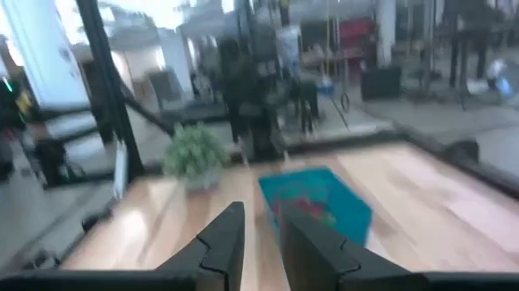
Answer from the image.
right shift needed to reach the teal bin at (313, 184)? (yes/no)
Yes.
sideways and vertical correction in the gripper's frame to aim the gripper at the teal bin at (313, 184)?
Right: 13.0cm, then down: 16.3cm.
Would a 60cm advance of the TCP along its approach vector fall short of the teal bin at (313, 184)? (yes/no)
No.
